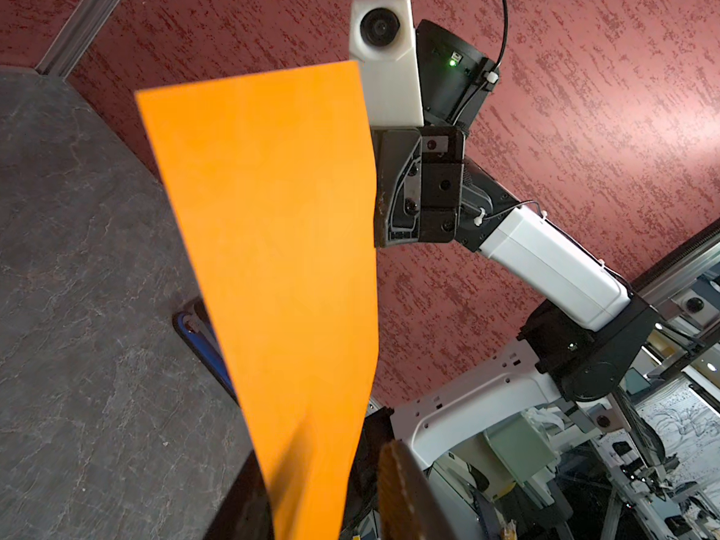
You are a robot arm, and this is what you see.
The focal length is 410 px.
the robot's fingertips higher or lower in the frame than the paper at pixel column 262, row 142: lower
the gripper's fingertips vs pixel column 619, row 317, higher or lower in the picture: lower
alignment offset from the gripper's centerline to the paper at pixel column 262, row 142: left: 1.2 cm, up: 6.9 cm
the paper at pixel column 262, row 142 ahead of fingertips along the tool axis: 0.6 cm
